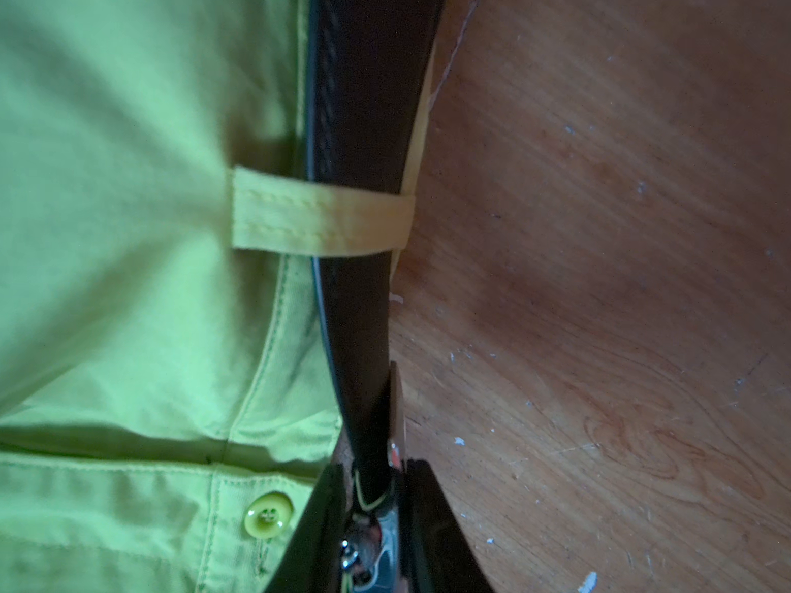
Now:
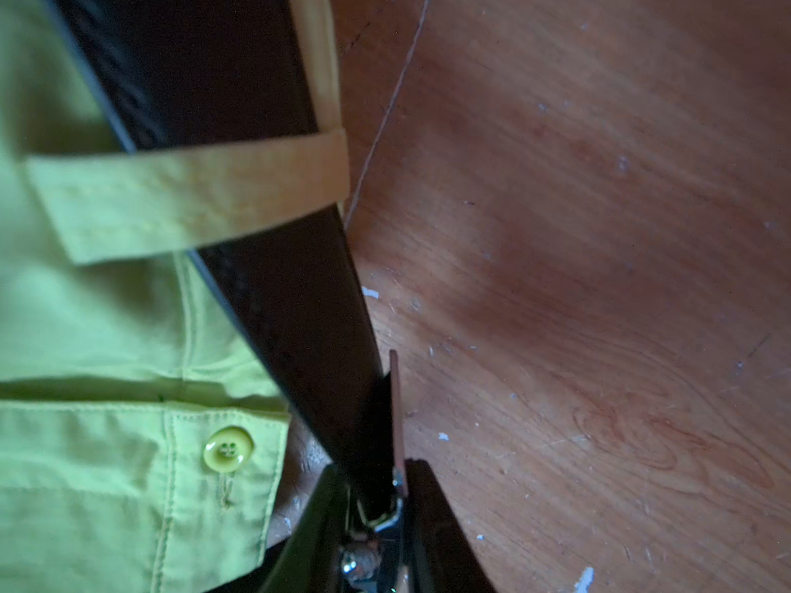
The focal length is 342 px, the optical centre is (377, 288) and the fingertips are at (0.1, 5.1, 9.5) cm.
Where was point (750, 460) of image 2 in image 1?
[745, 471]
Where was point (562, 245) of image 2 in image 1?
[581, 261]
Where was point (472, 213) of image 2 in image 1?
[498, 226]
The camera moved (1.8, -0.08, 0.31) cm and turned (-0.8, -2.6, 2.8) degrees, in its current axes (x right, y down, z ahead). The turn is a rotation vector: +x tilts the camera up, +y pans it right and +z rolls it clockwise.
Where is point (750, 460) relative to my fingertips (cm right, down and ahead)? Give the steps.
Same point in image 1: (745, 471)
Lens distortion: small
Without the rotation = (745, 471) rotated by (0.8, 2.6, -2.8) degrees = (786, 455)
Parallax in x = 786 − 750 = 36 px
Pixels from centre = 786 − 377 = 409 px
Depth = (focal length × move right − pixels from centre × move ahead) ÷ parallax = (342 × 1.8 − 409 × 0.31) ÷ 36 = (615.6 − 126.79) ÷ 36 = 488.81 ÷ 36 = 13.6 cm
Right of the camera ≈ 14.9 cm
Down from the camera ≈ 6.4 cm
From the fingertips = (right, down, depth) − fingertips = (14.9, 6.4, 13.6) − (0.1, 5.1, 9.5) = (14.8, 1.3, 4.1) cm
Between the fingers? no
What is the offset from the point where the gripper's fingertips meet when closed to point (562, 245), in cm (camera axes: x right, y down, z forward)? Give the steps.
Same point in image 1: (581, 261)
Lens distortion: small
Without the rotation = (581, 261) rotated by (0.8, 2.6, -2.8) degrees = (601, 245)
Parallax in x = 601 − 562 = 39 px
Pixels from centre = 601 − 377 = 224 px
Depth = (focal length × move right − pixels from centre × move ahead) ÷ parallax = (342 × 1.8 − 224 × 0.31) ÷ 39 = (615.6 − 69.44) ÷ 39 = 546.16 ÷ 39 = 14.0 cm
Right of the camera ≈ 7.6 cm
Down from the camera ≈ -1.6 cm
From the fingertips = (right, down, depth) − fingertips = (7.6, -1.6, 14.0) − (0.1, 5.1, 9.5) = (7.5, -6.7, 4.5) cm
Between the fingers? no
